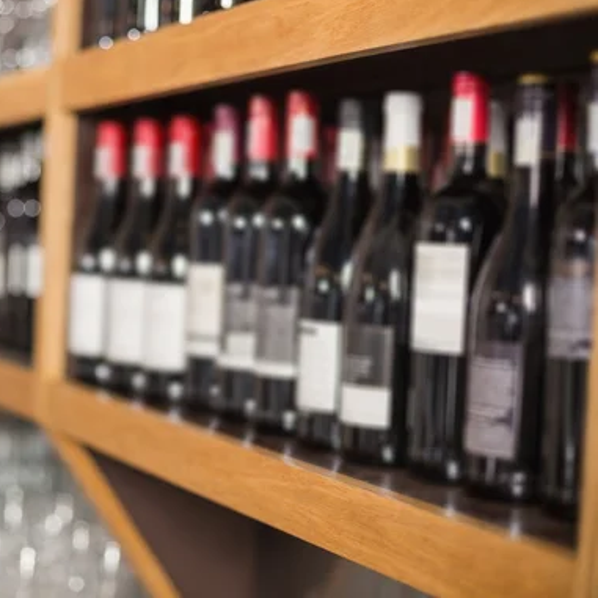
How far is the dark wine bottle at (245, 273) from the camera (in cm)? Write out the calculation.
Edge pixels: (265, 95), (225, 413)
True size ≈ 31.2 cm
Size in pixels = sqrt((265 - 225)^2 + (413 - 95)^2) = 321 px
Focal length ≈ 2040 px
Distance = focal length * true size / size in pixels = 2040 * 31.2 / 321 = 198.3 cm
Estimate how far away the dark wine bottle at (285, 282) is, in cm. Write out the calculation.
Edge pixels: (310, 94), (261, 425)
True size ≈ 31.7 cm
Size in pixels = sqrt((310 - 261)^2 + (425 - 94)^2) = 335 px
Distance = focal length * true size / size in pixels = 2040 * 31.7 / 335 = 193.0 cm
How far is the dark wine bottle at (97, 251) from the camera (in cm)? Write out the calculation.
Edge pixels: (115, 120), (77, 379)
True size ≈ 28.2 cm
Size in pixels = sqrt((115 - 77)^2 + (379 - 120)^2) = 262 px
Distance = focal length * true size / size in pixels = 2040 * 28.2 / 262 = 219.6 cm
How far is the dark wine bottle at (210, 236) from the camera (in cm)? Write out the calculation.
Edge pixels: (226, 103), (191, 405)
True size ≈ 30.6 cm
Size in pixels = sqrt((226 - 191)^2 + (405 - 103)^2) = 304 px
Distance = focal length * true size / size in pixels = 2040 * 30.6 / 304 = 205.3 cm
